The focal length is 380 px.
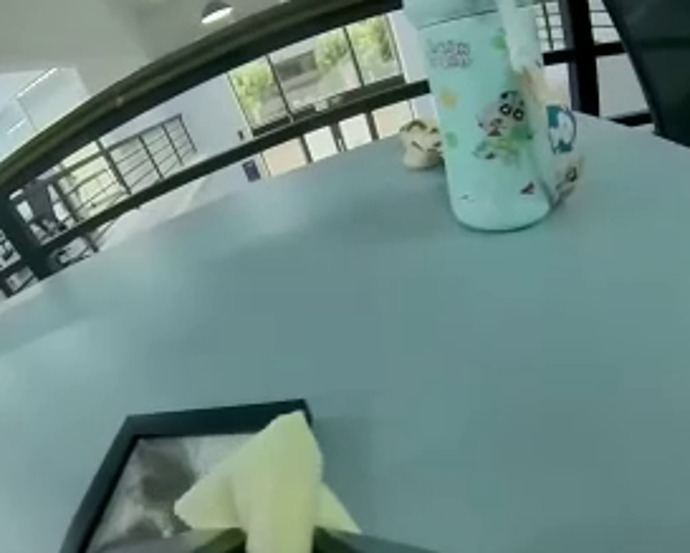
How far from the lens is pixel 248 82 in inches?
244.61

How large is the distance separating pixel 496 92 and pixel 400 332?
15.4 cm

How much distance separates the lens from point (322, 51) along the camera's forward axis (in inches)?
237.20

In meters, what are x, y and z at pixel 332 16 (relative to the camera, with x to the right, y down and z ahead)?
(-0.009, -0.500, 0.676)

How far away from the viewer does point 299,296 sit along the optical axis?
10.78 inches

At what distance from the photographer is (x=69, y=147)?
2.278 ft

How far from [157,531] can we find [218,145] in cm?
746.2

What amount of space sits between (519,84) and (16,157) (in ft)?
3.186

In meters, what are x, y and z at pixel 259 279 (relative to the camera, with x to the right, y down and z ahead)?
(-0.072, 0.001, 0.316)

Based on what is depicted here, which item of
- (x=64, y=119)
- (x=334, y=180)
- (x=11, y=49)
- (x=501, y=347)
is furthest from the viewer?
(x=11, y=49)

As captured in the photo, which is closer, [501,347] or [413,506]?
[413,506]

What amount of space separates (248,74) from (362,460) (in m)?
7.162

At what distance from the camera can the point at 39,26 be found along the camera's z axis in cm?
294.9

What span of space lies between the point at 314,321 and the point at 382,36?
7042 millimetres

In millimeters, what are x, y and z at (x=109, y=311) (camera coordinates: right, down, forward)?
(-253, 33, 359)

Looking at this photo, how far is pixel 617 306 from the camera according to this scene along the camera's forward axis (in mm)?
184

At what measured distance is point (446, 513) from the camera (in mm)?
120

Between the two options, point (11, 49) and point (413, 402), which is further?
point (11, 49)

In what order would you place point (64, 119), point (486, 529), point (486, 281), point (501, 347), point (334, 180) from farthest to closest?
point (64, 119)
point (334, 180)
point (486, 281)
point (501, 347)
point (486, 529)

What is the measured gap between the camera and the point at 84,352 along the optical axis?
29.9cm

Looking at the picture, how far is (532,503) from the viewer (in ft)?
0.378

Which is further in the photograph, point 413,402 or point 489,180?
point 489,180

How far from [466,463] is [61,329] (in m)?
0.444
